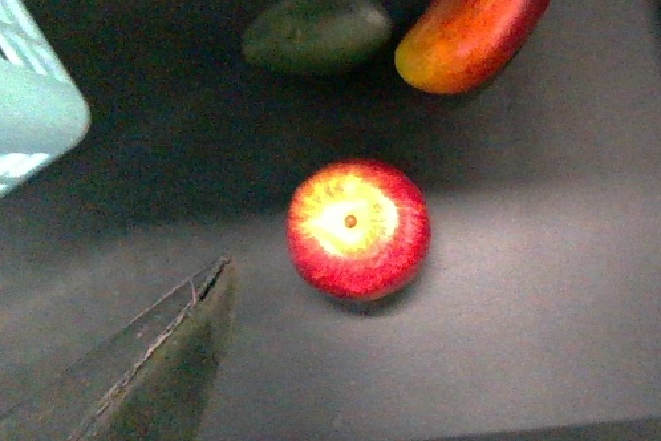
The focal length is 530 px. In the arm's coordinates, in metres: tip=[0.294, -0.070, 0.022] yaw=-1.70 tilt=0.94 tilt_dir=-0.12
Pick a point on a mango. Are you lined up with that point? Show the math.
Mango: at (473, 19)
Going straight down, the gripper lands at: (425, 351)
Gap right in the picture ≈ 0.029 m
Gap up in the picture ≈ 0.190 m
Picture right, in the arm's axes = (cos(yaw), sin(yaw)) = (cos(-1.70), sin(-1.70)) = (-0.129, -0.992)
Picture up, in the arm's axes = (-sin(yaw), cos(yaw)) = (0.992, -0.129)
Move = gap right × picture right + gap up × picture up = 0.029 × (-0.129, -0.992) + 0.190 × (0.992, -0.129) = (0.185, -0.053) m
Goal = tip + move = (0.294, -0.070) + (0.185, -0.053) = (0.479, -0.123) m
Distance to move = √(0.185² + (-0.053)²) = 0.192 m
Lined up (within 0.02 m)? 0.192 ≥ 0.02, so no
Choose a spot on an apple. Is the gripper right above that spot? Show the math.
Apple: at (357, 229)
Going straight down, the gripper lands at: (425, 351)
Gap right in the picture ≈ -0.035 m
Gap up in the picture ≈ 0.054 m
Picture right, in the arm's axes = (cos(yaw), sin(yaw)) = (cos(-1.70), sin(-1.70)) = (-0.129, -0.992)
Picture up, in the arm's axes = (-sin(yaw), cos(yaw)) = (0.992, -0.129)
Move = gap right × picture right + gap up × picture up = -0.035 × (-0.129, -0.992) + 0.054 × (0.992, -0.129) = (0.058, 0.028) m
Goal = tip + move = (0.294, -0.070) + (0.058, 0.028) = (0.352, -0.042) m
Distance to move = √(0.058² + 0.028²) = 0.064 m
Lined up (within 0.02 m)? 0.064 ≥ 0.02, so no
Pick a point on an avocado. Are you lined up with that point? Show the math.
Avocado: at (317, 32)
Going straight down, the gripper lands at: (425, 351)
Gap right in the picture ≈ -0.068 m
Gap up in the picture ≈ 0.184 m
Picture right, in the arm's axes = (cos(yaw), sin(yaw)) = (cos(-1.70), sin(-1.70)) = (-0.129, -0.992)
Picture up, in the arm's axes = (-sin(yaw), cos(yaw)) = (0.992, -0.129)
Move = gap right × picture right + gap up × picture up = -0.068 × (-0.129, -0.992) + 0.184 × (0.992, -0.129) = (0.191, 0.044) m
Goal = tip + move = (0.294, -0.070) + (0.191, 0.044) = (0.485, -0.026) m
Distance to move = √(0.191² + 0.044²) = 0.196 m
Lined up (within 0.02 m)? 0.196 ≥ 0.02, so no
